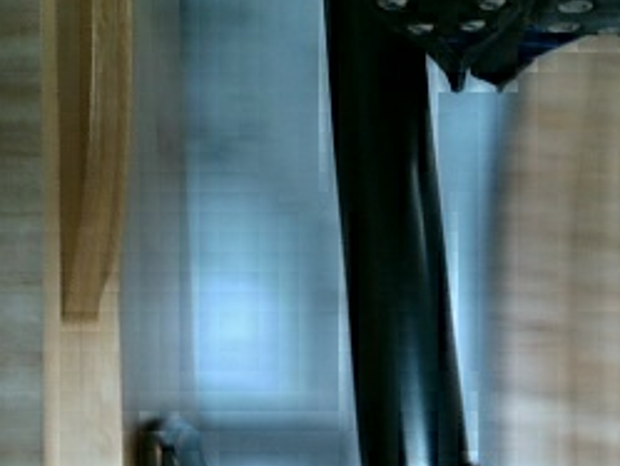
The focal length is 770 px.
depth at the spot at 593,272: 223 mm
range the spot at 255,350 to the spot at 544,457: 86 mm
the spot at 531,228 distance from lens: 224 mm
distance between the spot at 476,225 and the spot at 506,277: 17 mm
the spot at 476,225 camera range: 224 mm
